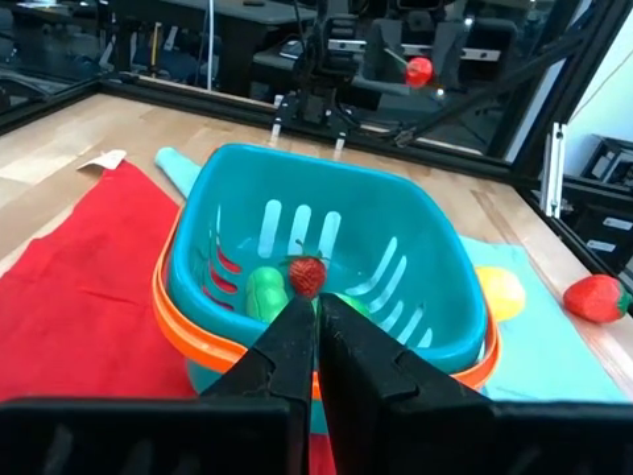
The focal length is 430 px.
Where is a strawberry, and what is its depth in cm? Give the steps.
Location: (596, 297)
Edges: (588, 320), (606, 276)
Apparent size = √((606 - 588)² + (320 - 276)²) = 48 px
Real size ≈ 4.3 cm
Distance = focal length × real size / apparent size = 430 × 4.3 / 48 = 38.5 cm
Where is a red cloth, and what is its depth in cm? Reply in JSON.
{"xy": [54, 335], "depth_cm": 25.7}
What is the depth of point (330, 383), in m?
0.08
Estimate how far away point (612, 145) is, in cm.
301.3
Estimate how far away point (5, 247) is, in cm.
32.1
